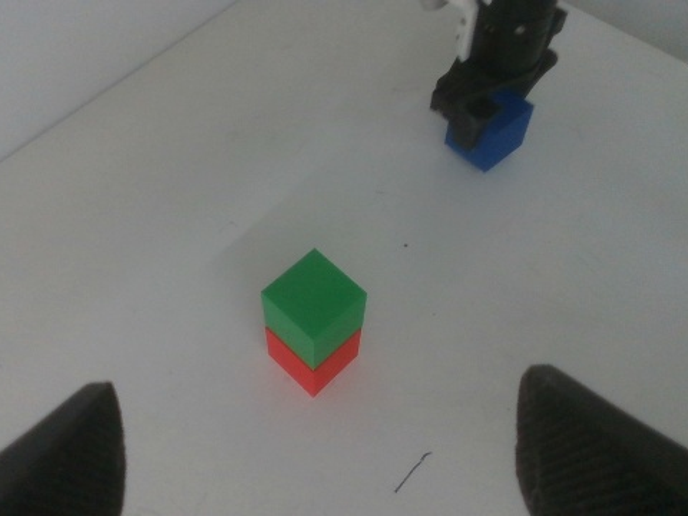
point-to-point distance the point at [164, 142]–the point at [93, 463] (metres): 0.572
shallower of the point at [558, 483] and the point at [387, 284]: point at [558, 483]
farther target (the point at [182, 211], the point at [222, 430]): point at [182, 211]
